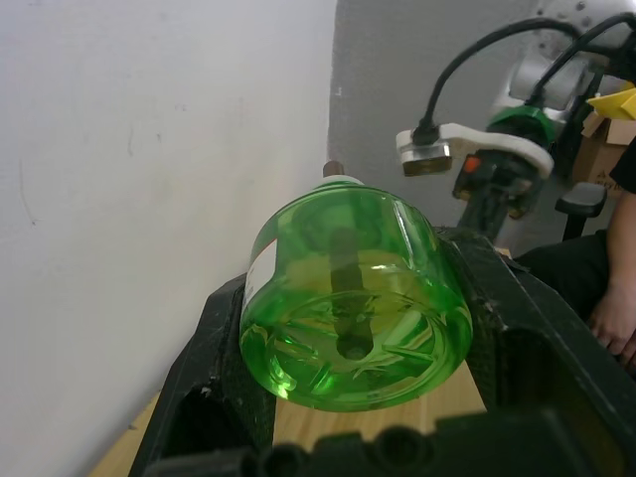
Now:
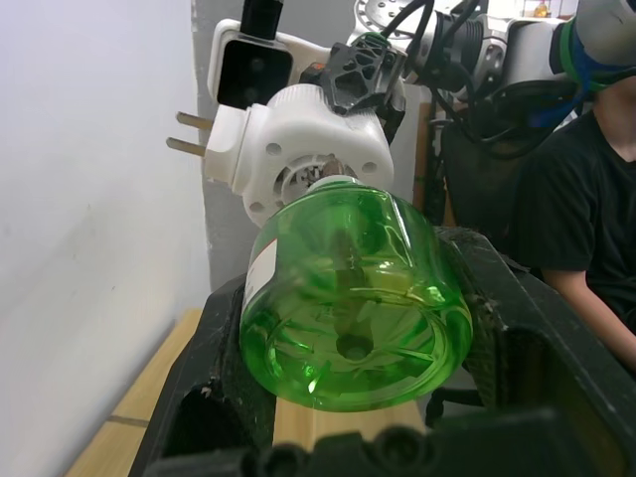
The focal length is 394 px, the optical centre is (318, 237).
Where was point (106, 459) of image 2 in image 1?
hidden
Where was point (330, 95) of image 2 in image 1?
moved
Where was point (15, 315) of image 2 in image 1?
[199, 213]
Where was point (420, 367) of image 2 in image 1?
on the gripper
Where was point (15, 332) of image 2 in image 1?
[197, 227]
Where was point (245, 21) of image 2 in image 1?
out of view
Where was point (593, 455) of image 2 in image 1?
on the gripper
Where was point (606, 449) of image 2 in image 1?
on the gripper
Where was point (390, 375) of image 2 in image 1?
on the gripper
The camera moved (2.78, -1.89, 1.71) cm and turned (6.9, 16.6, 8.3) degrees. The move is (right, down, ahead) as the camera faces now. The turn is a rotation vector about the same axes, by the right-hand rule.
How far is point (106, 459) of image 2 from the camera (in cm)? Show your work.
In image 1: hidden, so can't triangulate
Estimated depth: about 32.9 cm
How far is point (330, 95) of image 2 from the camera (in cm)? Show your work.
In image 1: it moved, so can't triangulate
Estimated depth: about 14.3 cm
